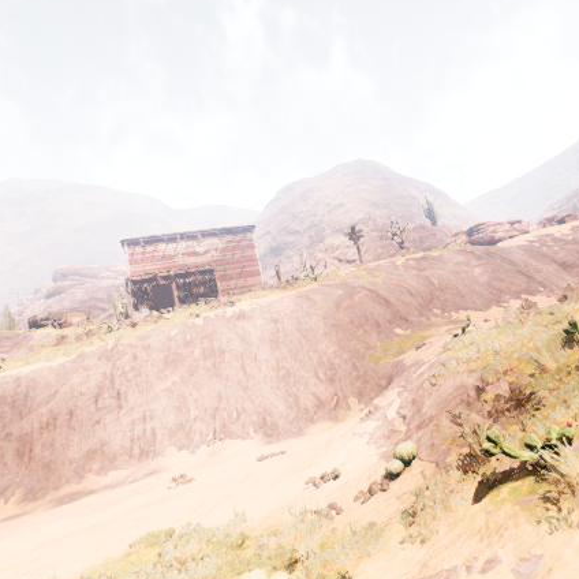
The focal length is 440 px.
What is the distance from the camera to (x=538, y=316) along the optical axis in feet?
28.2

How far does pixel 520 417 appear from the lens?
4.69 m

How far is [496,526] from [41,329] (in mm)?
29698

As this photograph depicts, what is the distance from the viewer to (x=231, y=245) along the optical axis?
37598 millimetres

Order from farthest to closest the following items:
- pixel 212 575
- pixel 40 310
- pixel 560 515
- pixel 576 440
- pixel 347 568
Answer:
pixel 40 310 > pixel 212 575 > pixel 347 568 > pixel 576 440 > pixel 560 515

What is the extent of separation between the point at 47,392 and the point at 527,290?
21040 millimetres

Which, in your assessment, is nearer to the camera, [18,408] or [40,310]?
[18,408]

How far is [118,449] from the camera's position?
53.1ft

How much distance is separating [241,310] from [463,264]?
12010mm

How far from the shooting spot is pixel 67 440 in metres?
16.6

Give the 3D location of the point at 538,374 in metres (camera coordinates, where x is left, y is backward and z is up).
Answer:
(-3.54, -5.85, -1.20)

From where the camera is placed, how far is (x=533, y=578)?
2.53m

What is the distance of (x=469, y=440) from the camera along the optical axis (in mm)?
4522

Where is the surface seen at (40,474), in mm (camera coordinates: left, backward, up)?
(7945, -15861, -5952)

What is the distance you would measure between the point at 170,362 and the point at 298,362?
200 inches

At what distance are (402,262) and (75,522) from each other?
18693 mm

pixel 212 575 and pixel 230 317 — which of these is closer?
pixel 212 575

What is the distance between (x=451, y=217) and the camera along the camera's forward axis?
69.6 meters

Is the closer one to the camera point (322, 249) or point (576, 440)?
point (576, 440)

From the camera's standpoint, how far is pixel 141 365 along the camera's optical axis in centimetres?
1828

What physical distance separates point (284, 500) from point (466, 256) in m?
19.7

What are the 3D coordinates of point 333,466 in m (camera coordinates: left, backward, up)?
(-0.92, -8.64, -3.40)

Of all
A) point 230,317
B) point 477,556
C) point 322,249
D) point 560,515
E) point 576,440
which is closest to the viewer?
point 560,515
